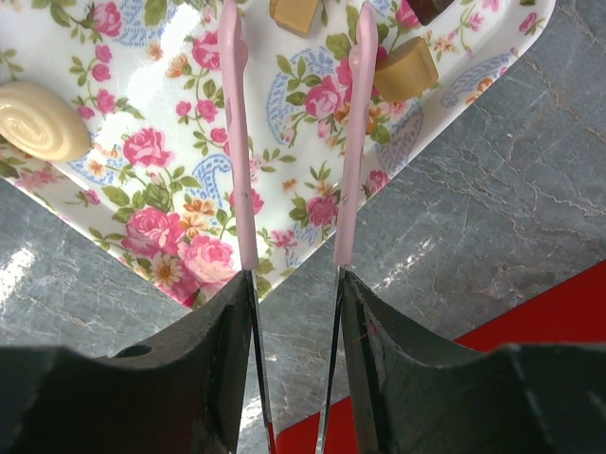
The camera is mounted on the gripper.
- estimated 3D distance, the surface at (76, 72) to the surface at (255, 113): 8 centimeters
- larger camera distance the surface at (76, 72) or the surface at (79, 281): the surface at (79, 281)
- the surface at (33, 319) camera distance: 20 centimeters
